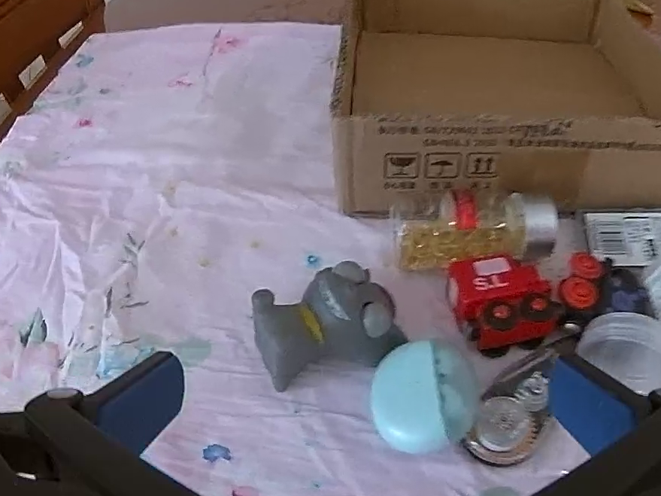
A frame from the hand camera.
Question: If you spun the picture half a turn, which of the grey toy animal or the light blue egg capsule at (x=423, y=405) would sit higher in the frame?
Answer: the light blue egg capsule

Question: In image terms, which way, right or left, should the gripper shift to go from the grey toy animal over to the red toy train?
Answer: right

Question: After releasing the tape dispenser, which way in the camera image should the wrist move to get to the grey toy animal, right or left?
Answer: left

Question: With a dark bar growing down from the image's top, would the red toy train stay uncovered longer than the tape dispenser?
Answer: no

